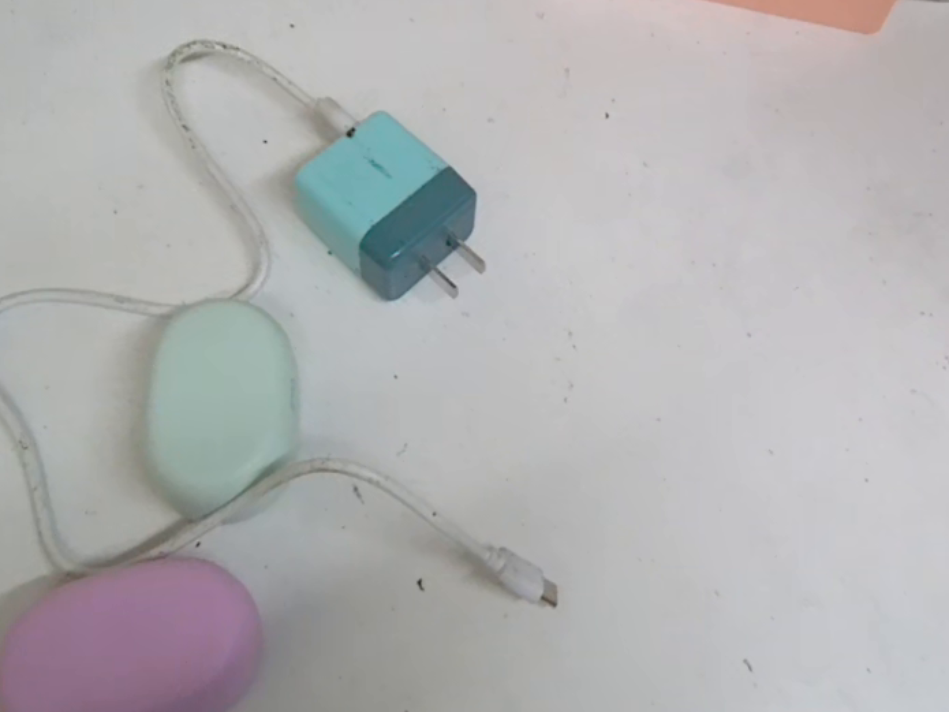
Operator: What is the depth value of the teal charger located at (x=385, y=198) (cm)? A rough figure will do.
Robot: 29
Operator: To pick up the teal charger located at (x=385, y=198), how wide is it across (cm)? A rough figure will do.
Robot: 5
